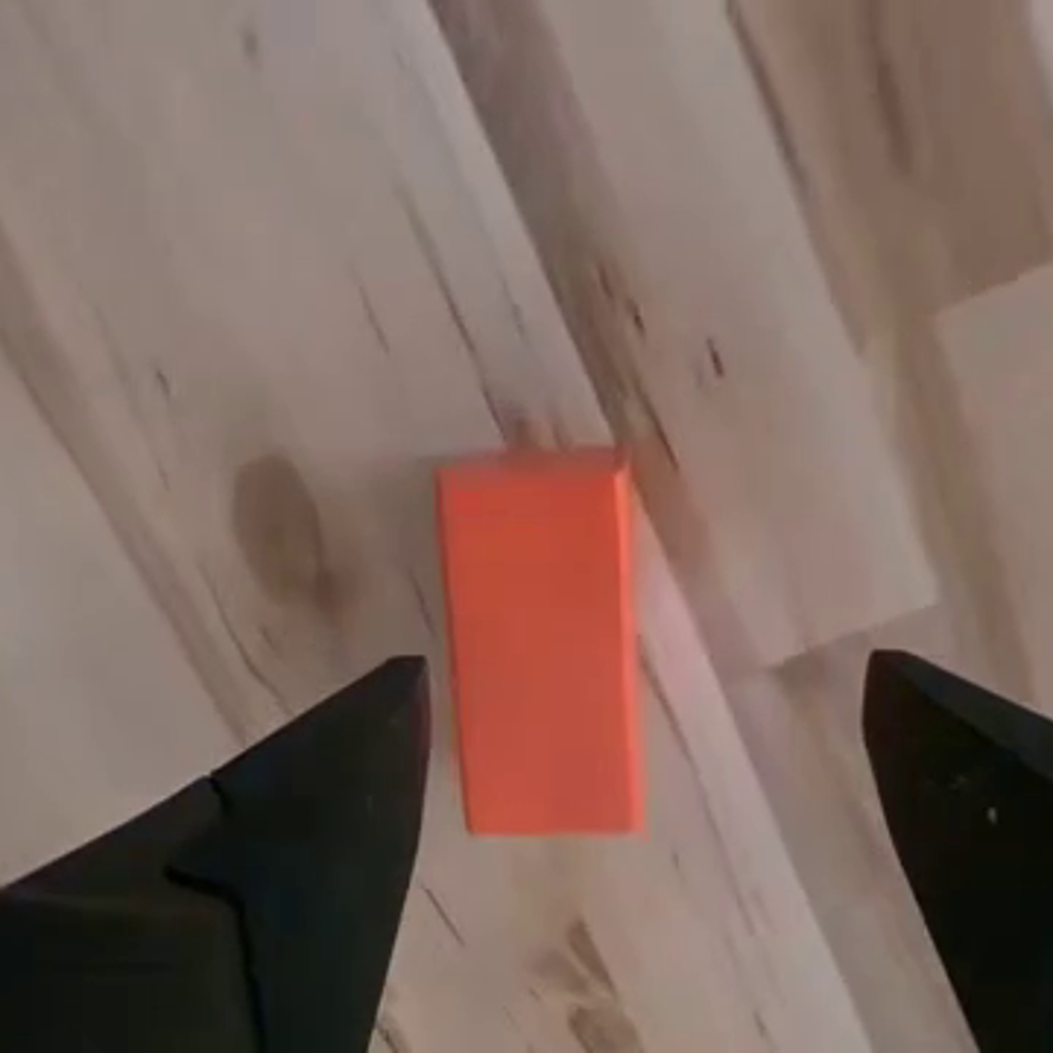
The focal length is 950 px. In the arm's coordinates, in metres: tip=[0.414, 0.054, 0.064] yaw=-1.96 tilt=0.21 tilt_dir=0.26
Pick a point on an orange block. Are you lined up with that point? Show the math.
Orange block: pixel (533, 507)
Where the gripper would land: (676, 560)
Error right in the image ≈ -0.021 m
Error up in the image ≈ 0.015 m
Image right, in the arm's axes = (cos(yaw), sin(yaw)) = (cos(-1.96), sin(-1.96)) = (-0.379, -0.925)
Image up, in the arm's axes = (-sin(yaw), cos(yaw)) = (0.925, -0.379)
Move = error right * image right + error up * image up = -0.021 * (-0.379, -0.925) + 0.015 * (0.925, -0.379) = (0.022, 0.014) m
Target = tip + move = (0.414, 0.054) + (0.022, 0.014) = (0.436, 0.068) m
Distance to move = sqrt(0.022^2 + 0.014^2) = 0.026 m
Lined up (within 0.02 m)? 0.026 >= 0.02, so no
